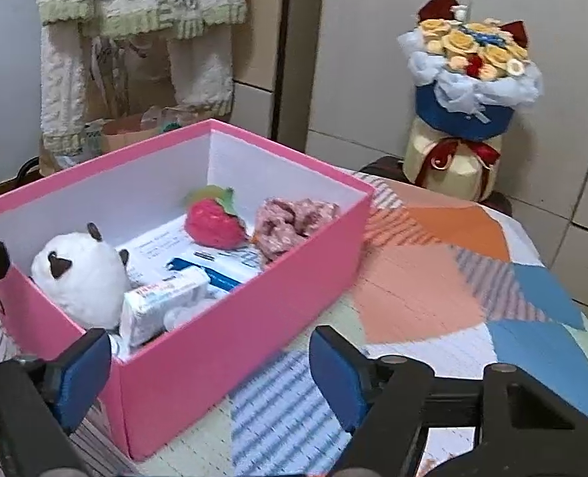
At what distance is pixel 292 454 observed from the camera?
1.090 feet

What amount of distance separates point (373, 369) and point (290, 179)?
395mm

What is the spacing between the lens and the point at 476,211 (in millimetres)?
662

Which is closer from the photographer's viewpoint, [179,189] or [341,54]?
[179,189]

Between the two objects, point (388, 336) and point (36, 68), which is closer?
point (388, 336)

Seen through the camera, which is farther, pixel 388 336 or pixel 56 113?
pixel 56 113

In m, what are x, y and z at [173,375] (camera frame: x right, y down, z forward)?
(-0.070, 0.082, 0.283)

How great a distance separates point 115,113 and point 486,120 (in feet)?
4.280

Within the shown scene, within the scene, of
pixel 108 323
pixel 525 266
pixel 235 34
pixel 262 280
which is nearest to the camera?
pixel 262 280

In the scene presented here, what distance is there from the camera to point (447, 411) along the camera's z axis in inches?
3.54

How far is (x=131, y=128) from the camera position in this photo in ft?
4.423

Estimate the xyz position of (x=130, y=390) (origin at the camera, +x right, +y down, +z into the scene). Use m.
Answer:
(-0.088, 0.085, 0.255)

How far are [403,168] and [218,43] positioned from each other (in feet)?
2.201

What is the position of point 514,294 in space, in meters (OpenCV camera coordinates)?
(0.261, 0.065, 0.542)

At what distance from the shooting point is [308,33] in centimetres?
135.6

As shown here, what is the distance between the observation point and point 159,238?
1.673 ft

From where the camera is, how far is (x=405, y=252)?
51.9cm

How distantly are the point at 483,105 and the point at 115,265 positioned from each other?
27.00 inches

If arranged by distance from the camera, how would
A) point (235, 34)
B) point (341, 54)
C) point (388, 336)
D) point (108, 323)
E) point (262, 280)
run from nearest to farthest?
1. point (262, 280)
2. point (108, 323)
3. point (388, 336)
4. point (341, 54)
5. point (235, 34)

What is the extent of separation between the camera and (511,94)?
775mm

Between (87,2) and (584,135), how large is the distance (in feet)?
3.714

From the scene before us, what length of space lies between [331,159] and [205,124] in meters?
0.792

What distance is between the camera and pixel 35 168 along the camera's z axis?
5.442ft
